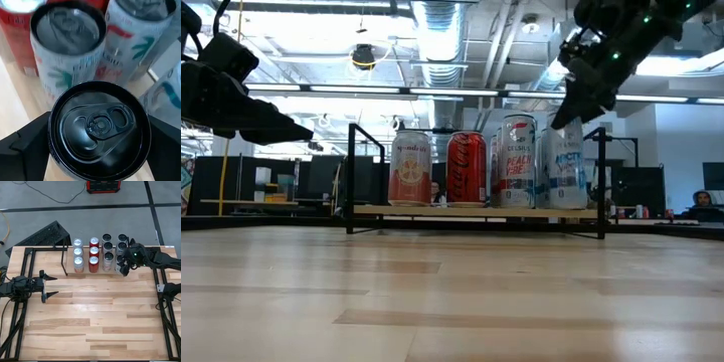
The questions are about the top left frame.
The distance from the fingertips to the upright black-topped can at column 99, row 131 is 2.1 cm.
